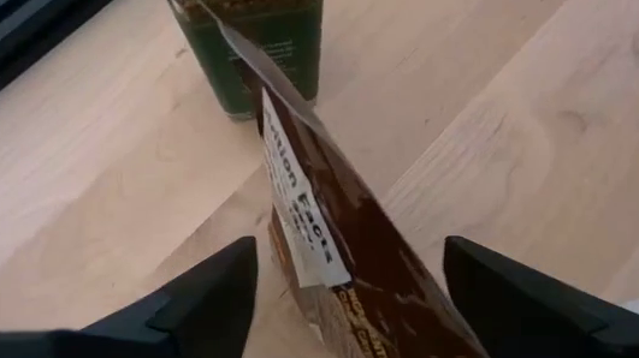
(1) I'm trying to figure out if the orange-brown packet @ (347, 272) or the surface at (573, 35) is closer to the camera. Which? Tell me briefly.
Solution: Going with the orange-brown packet @ (347, 272).
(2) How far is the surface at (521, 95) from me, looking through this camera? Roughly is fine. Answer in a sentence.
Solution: That's 7 inches.
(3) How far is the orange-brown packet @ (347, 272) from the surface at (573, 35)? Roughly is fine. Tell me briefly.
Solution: Close to 8 inches.
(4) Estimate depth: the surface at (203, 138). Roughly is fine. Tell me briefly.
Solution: Estimated at 7 inches.
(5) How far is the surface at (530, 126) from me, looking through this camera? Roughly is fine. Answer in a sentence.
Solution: I'd say 7 inches.
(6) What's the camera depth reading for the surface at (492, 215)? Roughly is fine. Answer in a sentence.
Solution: It's about 7 inches away.
